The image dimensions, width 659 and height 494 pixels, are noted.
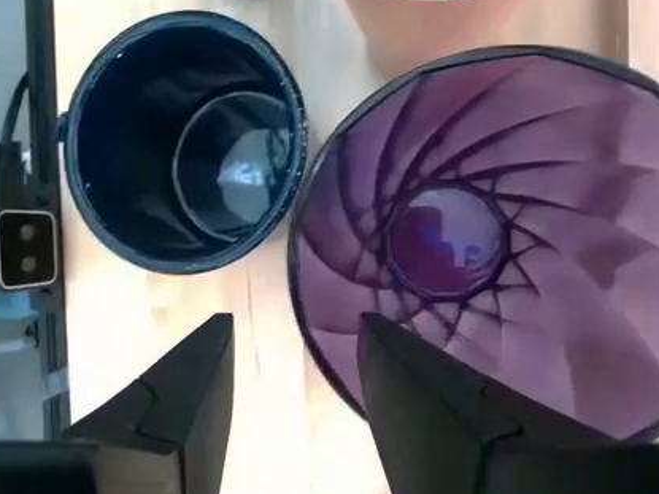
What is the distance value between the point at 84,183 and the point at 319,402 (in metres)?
0.16

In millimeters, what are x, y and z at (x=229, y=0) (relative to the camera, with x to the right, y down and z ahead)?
(-55, -135, 276)

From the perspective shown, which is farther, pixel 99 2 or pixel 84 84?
pixel 99 2

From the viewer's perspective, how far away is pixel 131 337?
0.29 metres

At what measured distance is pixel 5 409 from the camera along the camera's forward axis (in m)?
1.17

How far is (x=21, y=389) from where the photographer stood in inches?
45.72

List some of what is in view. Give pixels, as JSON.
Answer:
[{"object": "purple tumbler", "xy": [513, 242]}]

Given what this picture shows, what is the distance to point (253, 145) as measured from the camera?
27.6 centimetres

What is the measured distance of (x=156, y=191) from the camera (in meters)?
0.26

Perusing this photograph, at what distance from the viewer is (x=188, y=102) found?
0.26m

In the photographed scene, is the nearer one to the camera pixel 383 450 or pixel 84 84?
pixel 383 450

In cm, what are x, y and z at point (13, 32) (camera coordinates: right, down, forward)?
(-76.8, -52.4, 115.0)

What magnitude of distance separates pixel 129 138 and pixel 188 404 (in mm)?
198

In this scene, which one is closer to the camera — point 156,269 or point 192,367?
point 192,367

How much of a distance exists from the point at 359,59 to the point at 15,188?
20.1 cm

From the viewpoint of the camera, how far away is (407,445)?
0.08 metres

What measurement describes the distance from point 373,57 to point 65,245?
0.679 feet

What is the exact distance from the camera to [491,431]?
6.4 cm
